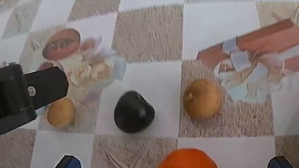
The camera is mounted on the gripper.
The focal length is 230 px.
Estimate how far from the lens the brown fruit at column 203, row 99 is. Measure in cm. 13.9 centimetres
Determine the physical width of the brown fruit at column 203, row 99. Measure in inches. 1.0 inches
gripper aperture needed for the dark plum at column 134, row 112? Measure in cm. 2.7 centimetres
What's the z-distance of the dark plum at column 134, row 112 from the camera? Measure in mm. 148 millimetres
